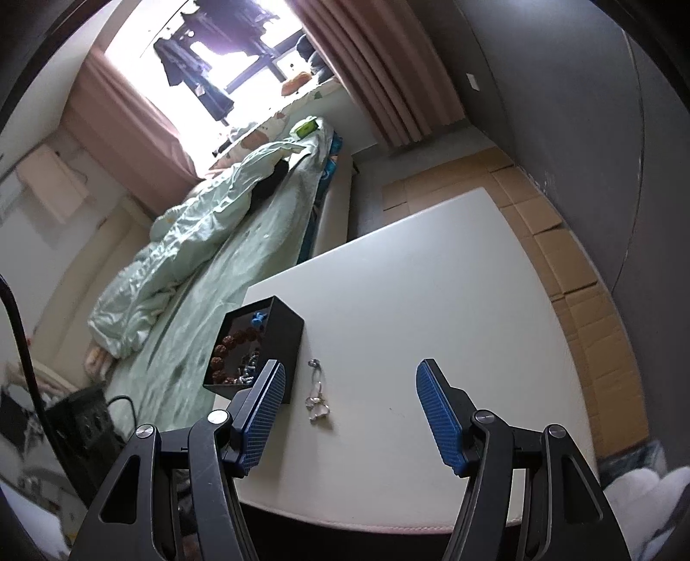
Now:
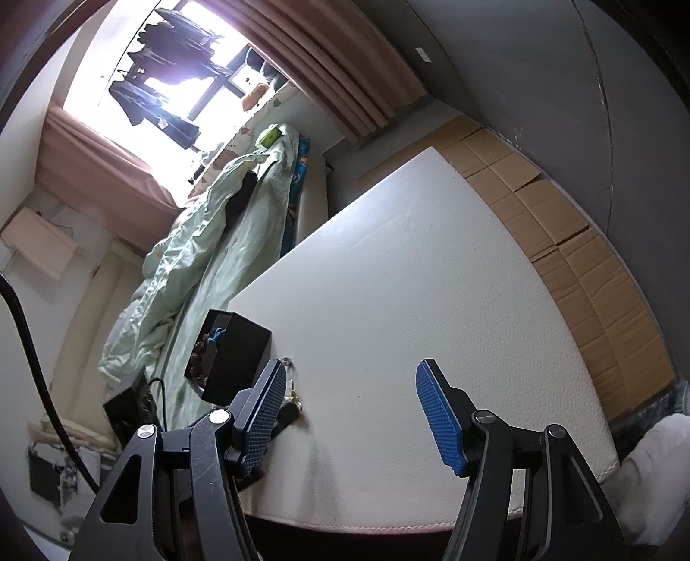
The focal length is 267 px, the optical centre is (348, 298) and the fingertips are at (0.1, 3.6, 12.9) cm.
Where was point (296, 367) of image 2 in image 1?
[323, 369]
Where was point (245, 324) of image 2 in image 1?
[284, 309]
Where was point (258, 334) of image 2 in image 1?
[294, 321]
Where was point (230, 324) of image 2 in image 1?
[272, 308]
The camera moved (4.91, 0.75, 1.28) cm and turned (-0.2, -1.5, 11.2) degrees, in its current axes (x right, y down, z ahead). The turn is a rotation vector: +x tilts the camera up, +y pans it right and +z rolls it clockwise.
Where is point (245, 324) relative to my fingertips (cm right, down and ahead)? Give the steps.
In image 1: (284, 309)
Lens distortion: too large to triangulate
Depth ~ 29.7 cm
Right of the camera ~ -12.1 cm
Down from the camera ~ 3.1 cm
From the fingertips = (right, down, depth) - fingertips = (-12.1, 3.1, 29.7) - (0.1, 3.6, 12.9) = (-12.2, -0.5, 16.8) cm
Between the fingers? no
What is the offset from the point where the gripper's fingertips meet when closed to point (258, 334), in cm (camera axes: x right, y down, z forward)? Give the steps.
In image 1: (294, 321)
Lens distortion: too large to triangulate
Depth ~ 30.9 cm
Right of the camera ~ -10.9 cm
Down from the camera ~ 4.4 cm
From the fingertips = (right, down, depth) - fingertips = (-10.9, 4.4, 30.9) - (0.1, 3.6, 12.9) = (-11.0, 0.8, 18.0) cm
Between the fingers? no
